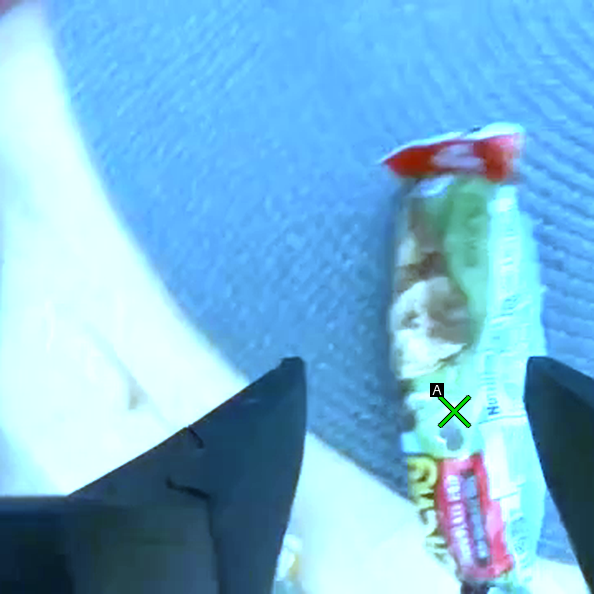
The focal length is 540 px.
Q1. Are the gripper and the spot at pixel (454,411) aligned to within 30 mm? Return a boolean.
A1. true

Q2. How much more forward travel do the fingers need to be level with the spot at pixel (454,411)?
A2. 17 mm

